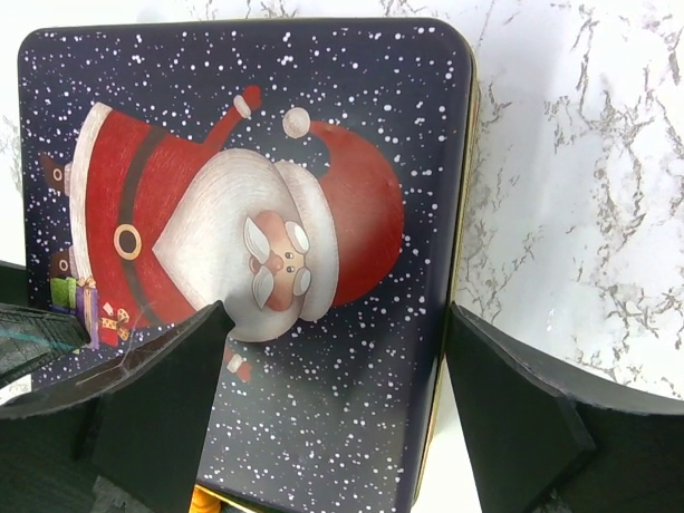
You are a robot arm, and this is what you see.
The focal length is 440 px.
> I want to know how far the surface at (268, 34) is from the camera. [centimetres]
13.0 centimetres
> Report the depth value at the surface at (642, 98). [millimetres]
159 millimetres
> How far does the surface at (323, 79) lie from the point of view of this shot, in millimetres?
127 millimetres
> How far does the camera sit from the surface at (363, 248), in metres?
0.132 metres
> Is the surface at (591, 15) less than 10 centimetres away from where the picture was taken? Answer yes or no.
no
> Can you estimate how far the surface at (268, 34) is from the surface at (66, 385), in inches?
4.3 inches
